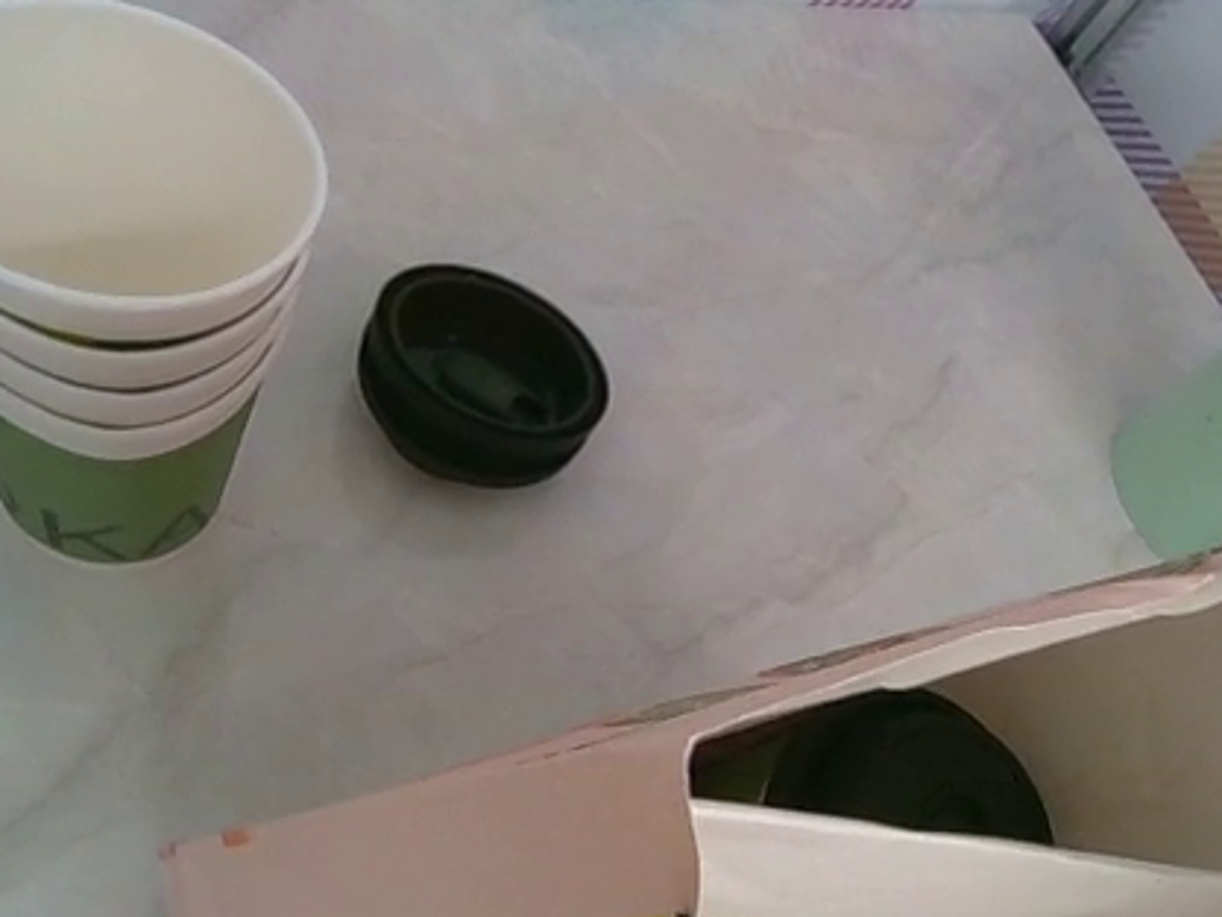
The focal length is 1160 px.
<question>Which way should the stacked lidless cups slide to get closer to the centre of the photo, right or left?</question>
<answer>right</answer>
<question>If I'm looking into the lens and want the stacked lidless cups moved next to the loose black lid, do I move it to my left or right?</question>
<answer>left</answer>
